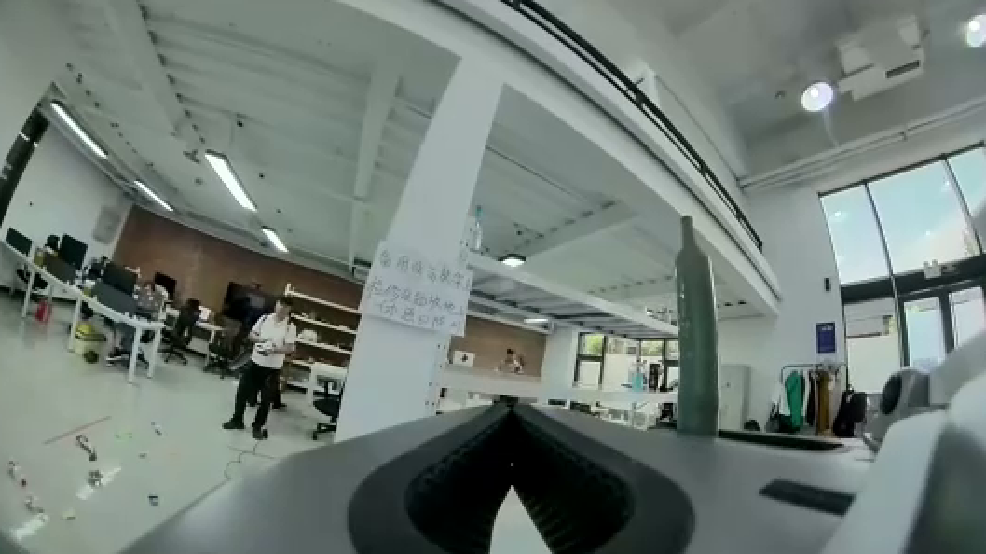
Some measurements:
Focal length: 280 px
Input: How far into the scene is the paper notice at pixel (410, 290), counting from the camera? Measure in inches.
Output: Close to 28.9 in.
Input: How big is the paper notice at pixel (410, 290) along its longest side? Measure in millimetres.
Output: Around 274 mm long.
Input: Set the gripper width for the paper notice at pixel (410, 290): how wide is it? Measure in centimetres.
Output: 18.7 cm, roughly.
